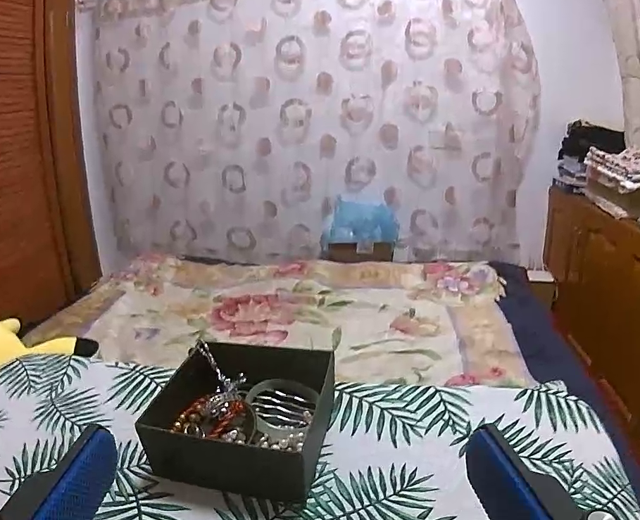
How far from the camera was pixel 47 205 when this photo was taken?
1.23 metres

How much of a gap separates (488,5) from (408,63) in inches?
21.40

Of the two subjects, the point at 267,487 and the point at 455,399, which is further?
the point at 455,399

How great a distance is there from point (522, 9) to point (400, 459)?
223.9 centimetres

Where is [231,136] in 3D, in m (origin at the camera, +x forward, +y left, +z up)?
(2.092, 0.431, 0.625)

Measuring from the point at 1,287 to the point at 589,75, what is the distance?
103.90 inches

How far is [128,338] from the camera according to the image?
1.06 metres

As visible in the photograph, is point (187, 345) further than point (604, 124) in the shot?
No

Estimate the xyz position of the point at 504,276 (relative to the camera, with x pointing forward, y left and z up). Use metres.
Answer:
(1.390, -0.629, -0.043)

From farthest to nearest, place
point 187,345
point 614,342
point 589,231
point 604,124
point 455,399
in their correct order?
point 604,124 > point 589,231 > point 614,342 > point 187,345 > point 455,399

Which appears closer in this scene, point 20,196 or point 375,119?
point 20,196

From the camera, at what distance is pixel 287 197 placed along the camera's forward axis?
216.7 centimetres

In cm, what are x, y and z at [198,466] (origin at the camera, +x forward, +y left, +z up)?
(28.1, 8.7, -14.9)

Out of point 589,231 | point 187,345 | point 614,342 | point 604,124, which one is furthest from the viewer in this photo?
point 604,124

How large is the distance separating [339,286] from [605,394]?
45.17 inches

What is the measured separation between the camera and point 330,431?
35.2cm

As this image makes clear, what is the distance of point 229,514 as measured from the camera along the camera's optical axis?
266mm

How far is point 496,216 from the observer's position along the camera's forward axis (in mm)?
2052

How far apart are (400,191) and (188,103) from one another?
1155mm

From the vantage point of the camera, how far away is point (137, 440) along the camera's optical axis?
0.34m

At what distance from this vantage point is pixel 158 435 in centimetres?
27.7

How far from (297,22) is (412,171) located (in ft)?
3.04

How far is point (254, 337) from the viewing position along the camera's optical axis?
1095mm
